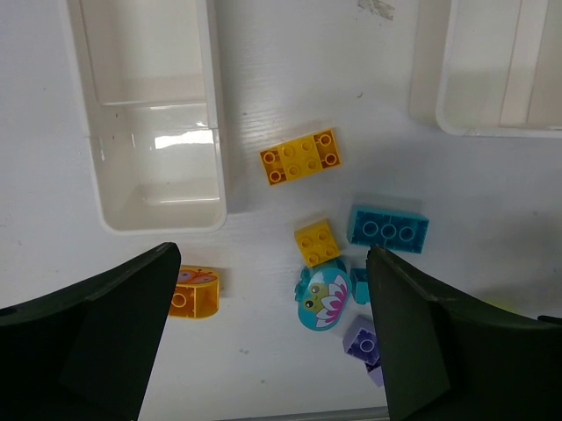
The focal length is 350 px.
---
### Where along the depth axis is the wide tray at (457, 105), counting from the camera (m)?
0.287m

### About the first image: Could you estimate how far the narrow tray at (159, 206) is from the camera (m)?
0.309m

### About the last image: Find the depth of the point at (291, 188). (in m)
0.308m

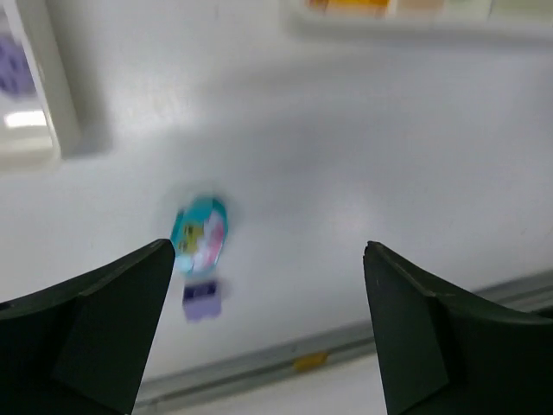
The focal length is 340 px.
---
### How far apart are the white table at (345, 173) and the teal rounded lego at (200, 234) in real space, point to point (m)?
0.141m

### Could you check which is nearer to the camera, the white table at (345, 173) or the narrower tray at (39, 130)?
the narrower tray

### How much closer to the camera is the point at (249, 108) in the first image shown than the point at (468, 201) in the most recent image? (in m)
0.055m

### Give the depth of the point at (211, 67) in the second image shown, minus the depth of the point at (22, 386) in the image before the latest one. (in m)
0.197m

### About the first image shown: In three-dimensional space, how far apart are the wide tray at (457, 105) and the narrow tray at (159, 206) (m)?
0.271m

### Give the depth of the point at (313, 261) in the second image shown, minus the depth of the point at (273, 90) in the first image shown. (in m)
0.046m

